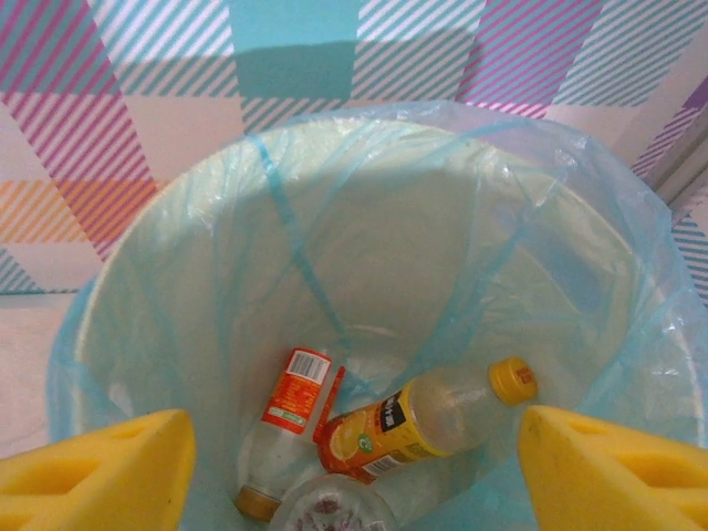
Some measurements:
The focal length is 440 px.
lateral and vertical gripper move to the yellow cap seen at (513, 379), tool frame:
10cm right, 12cm down
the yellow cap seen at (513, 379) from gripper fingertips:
22cm
